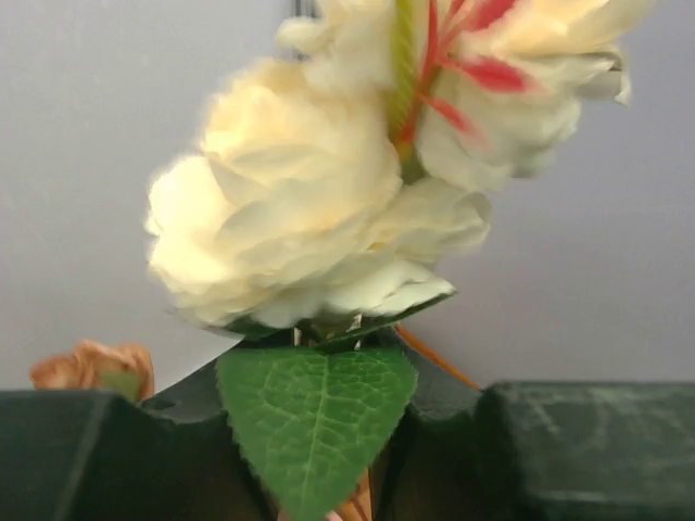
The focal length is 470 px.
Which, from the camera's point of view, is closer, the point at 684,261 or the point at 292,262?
the point at 292,262

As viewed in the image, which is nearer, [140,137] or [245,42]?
[140,137]

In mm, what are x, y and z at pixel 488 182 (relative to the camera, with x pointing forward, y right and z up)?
(89, 26, 15)

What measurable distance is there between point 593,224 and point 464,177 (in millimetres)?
509

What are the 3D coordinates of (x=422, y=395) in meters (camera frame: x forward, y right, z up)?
(0.079, 0.013, -0.023)

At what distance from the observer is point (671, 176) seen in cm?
46.3

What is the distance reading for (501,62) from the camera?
78 mm

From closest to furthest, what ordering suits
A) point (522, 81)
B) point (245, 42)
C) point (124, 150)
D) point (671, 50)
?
point (522, 81)
point (671, 50)
point (124, 150)
point (245, 42)

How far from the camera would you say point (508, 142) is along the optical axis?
8.4 centimetres

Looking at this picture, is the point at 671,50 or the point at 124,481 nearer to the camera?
the point at 124,481

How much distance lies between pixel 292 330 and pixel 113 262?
0.517 meters

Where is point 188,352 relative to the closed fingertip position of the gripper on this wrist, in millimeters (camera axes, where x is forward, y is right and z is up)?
(544, -231, -118)

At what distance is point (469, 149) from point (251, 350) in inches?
2.45

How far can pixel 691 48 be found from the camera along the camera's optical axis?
0.415 metres

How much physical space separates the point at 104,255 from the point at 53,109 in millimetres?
170

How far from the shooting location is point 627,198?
496 millimetres

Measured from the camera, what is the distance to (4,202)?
44.0 centimetres

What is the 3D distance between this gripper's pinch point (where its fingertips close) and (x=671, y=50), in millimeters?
454

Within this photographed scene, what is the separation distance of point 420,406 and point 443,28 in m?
0.062

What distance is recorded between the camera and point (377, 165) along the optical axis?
0.285 feet

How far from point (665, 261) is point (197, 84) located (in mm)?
558

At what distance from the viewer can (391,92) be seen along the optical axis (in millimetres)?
85

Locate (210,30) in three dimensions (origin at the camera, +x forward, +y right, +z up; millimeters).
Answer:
(546, -162, 270)

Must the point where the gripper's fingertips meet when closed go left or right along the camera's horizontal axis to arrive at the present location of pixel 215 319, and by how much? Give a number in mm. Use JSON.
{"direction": "left", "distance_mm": 20}

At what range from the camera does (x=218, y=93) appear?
0.584 m

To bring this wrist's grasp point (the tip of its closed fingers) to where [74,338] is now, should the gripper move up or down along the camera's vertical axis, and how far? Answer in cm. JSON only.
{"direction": "down", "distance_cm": 7.3}

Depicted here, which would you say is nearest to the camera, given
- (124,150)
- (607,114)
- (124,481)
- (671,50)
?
(124,481)
